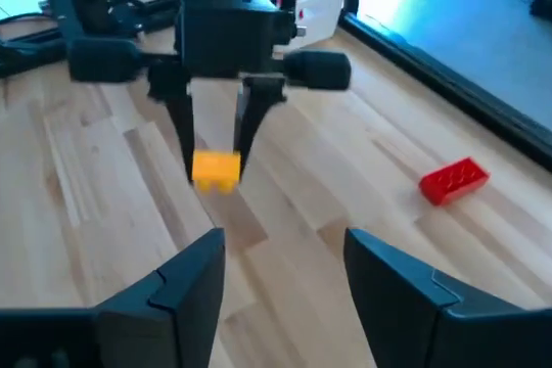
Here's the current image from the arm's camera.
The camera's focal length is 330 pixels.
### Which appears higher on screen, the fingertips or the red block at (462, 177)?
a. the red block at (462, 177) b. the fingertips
a. the red block at (462, 177)

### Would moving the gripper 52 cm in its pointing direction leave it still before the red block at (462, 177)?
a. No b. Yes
a. No

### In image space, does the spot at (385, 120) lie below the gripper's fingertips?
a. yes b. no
b. no

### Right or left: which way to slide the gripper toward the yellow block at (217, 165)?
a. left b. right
a. left

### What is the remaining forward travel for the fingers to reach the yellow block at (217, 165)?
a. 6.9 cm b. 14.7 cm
b. 14.7 cm

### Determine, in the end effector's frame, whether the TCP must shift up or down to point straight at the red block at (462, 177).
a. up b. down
b. down

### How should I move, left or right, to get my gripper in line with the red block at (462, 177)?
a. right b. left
a. right

